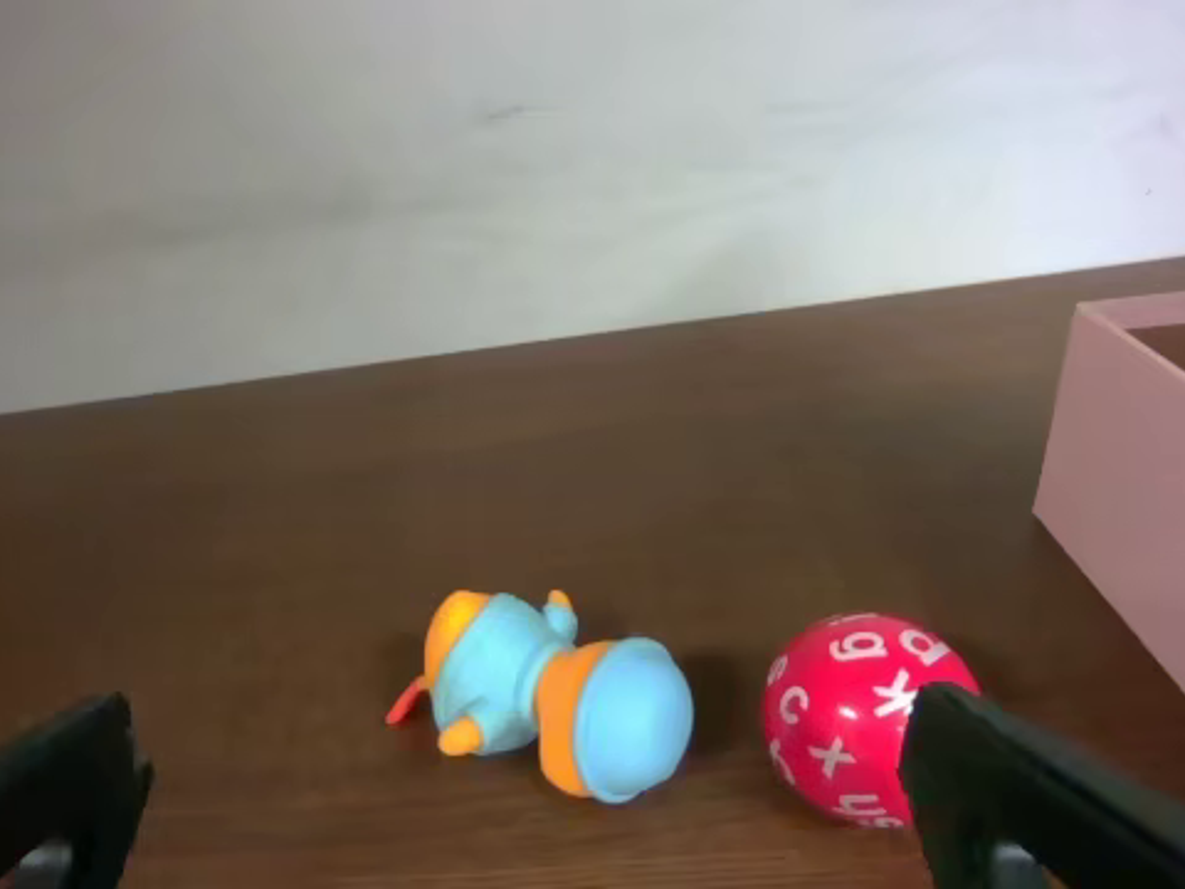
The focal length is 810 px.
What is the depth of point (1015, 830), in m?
0.075
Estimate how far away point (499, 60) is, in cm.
52.9
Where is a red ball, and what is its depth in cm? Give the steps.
Pixel: (870, 717)
Edge pixels: (811, 803), (904, 621)
Apparent size = √((904 − 811)² + (803 − 621)²) = 204 px
Real size ≈ 6.3 cm
Distance = focal length × real size ÷ apparent size = 810 × 6.3 ÷ 204 = 25.0 cm
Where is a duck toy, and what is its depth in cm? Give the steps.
Pixel: (556, 705)
Edge pixels: (427, 636), (679, 755)
Apparent size = √((679 − 427)² + (755 − 636)²) = 279 px
Real size ≈ 9.9 cm
Distance = focal length × real size ÷ apparent size = 810 × 9.9 ÷ 279 = 28.7 cm
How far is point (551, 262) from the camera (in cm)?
59.5
